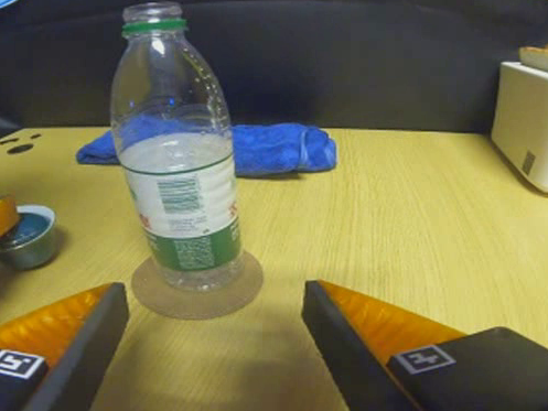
distance camera to the round coaster at (196, 295) (cm) = 23.1
the spot at pixel (322, 378) camera range (cm) = 18.0
the spot at pixel (302, 345) or the spot at pixel (12, 269) farther away = spot at pixel (12, 269)
the spot at pixel (257, 277) depth from viewpoint (cm) = 25.8
viewer distance to the spot at pixel (425, 336) (cm) = 10.5
the spot at pixel (300, 169) depth (from camera) (cm) = 42.2
the spot at pixel (431, 367) depth (cm) = 8.1
the spot at pixel (425, 336) distance from the round coaster at (196, 295) (cm) = 16.2
